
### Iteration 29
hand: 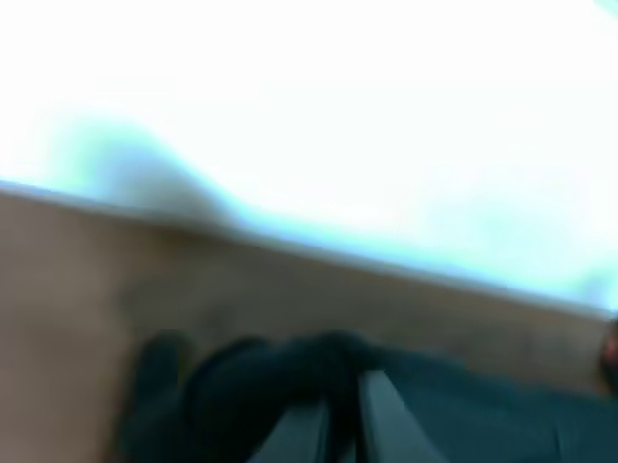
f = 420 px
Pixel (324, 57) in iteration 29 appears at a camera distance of 0.31 m.

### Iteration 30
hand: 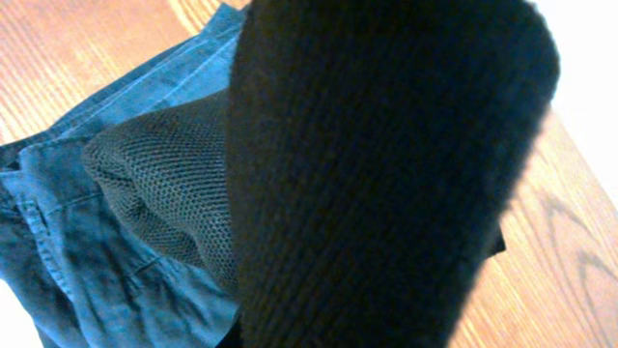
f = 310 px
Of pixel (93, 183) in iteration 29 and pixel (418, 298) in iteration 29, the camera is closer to pixel (93, 183) in iteration 29.
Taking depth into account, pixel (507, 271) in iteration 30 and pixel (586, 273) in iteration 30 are 0.13 m apart.
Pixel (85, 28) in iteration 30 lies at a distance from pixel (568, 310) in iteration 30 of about 0.61 m.
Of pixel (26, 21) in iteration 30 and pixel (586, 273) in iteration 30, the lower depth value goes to pixel (26, 21) in iteration 30.
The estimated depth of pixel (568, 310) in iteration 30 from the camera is 0.39 m.
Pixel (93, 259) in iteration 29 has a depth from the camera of 0.40 m.
